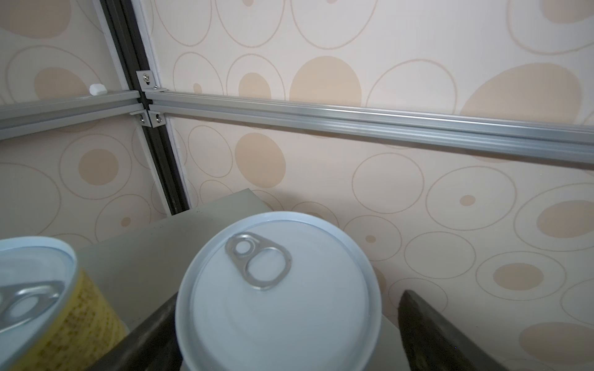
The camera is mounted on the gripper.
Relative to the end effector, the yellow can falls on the left.
